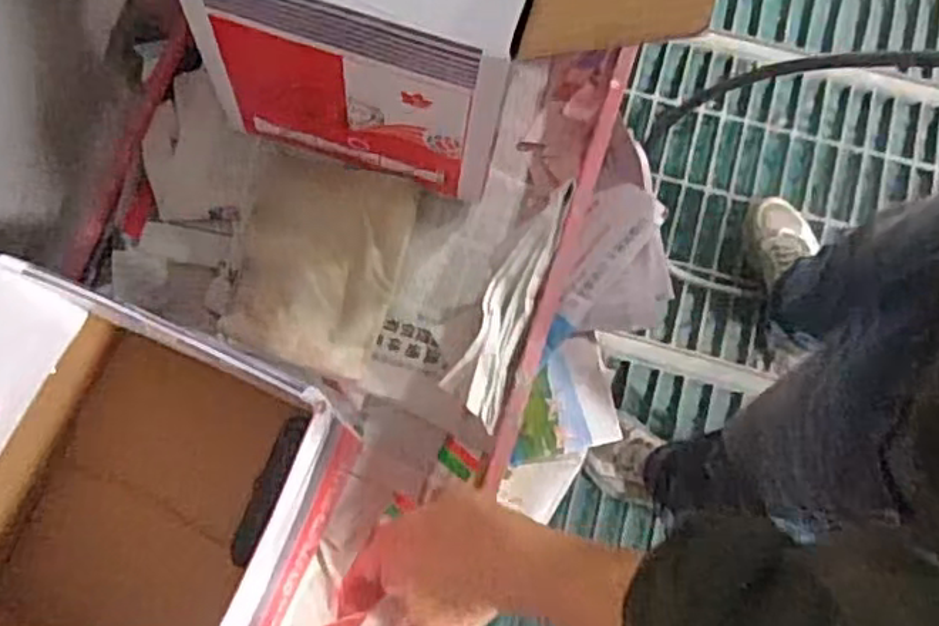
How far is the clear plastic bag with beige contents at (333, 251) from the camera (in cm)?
64.3
